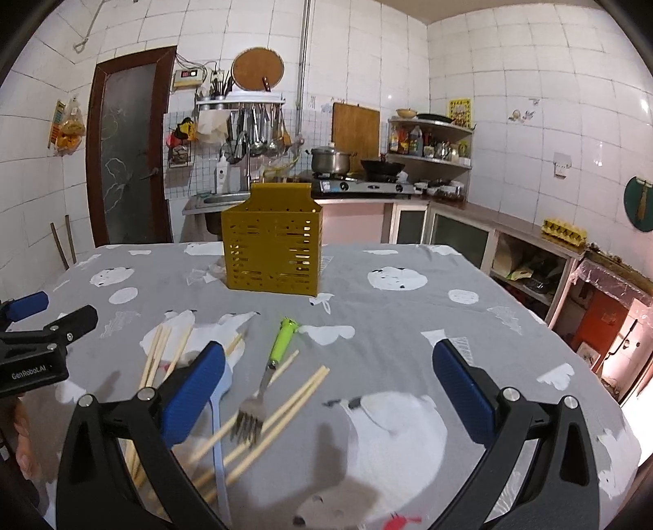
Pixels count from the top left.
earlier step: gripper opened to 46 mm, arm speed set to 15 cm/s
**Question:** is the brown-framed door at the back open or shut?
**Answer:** it looks shut.

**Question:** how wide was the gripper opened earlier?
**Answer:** it was opened to 46 mm.

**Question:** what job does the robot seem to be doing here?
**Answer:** tidying up eating utensils

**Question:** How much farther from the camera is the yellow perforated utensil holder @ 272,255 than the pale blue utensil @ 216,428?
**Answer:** 20.5 centimetres

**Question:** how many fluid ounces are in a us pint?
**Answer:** there are 16 fluid ounces in a us pint.

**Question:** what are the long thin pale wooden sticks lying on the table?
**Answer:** they look like chopsticks.

